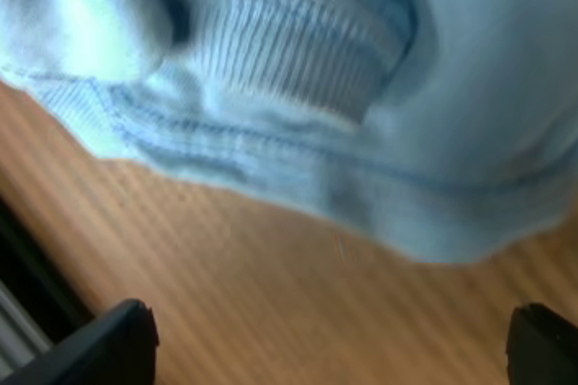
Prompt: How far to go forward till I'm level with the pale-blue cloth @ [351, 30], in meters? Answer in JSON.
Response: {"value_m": 0.020}

